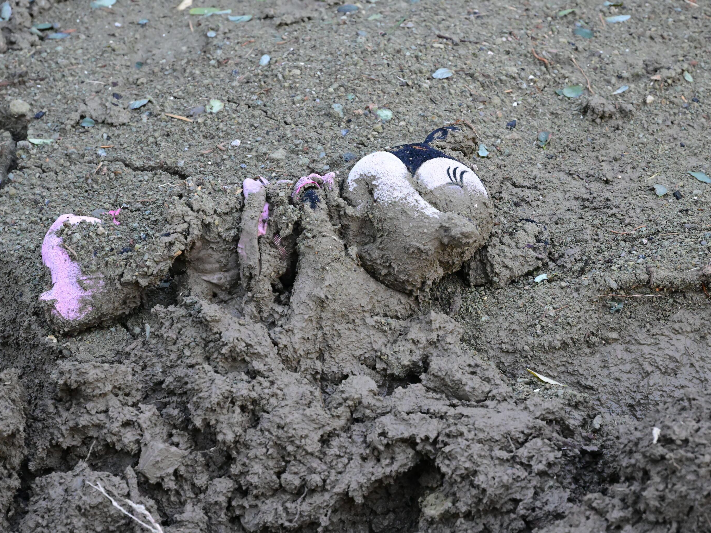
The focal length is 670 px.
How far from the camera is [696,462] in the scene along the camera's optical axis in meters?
1.82

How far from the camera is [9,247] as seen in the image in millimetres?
2884

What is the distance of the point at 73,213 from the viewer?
302cm

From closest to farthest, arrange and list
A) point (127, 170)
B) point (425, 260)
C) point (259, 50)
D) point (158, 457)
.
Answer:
point (158, 457) < point (425, 260) < point (127, 170) < point (259, 50)

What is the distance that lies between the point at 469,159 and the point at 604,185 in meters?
0.66

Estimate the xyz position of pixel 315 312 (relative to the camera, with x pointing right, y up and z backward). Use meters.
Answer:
(-0.15, -0.18, -2.56)

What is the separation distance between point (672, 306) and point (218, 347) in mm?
1769

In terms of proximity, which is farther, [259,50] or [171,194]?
[259,50]

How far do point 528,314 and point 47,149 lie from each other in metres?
2.48

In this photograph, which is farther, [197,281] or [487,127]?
[487,127]

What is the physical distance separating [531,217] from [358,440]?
1379mm

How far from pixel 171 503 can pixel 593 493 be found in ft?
4.44

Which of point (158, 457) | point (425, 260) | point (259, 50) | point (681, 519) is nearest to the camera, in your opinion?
point (681, 519)

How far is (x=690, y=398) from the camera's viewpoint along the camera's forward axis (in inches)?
82.1

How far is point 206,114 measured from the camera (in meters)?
3.44

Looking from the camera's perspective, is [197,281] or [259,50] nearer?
[197,281]

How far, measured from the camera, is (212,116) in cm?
343

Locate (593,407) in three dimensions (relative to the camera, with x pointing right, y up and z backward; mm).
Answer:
(885, -524, -2470)

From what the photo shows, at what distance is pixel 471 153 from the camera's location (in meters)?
3.21

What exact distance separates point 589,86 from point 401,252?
1814 mm

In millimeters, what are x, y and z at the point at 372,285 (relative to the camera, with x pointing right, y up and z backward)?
(71, -76, -2699)

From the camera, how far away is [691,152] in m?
3.36

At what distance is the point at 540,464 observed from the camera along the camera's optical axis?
209cm
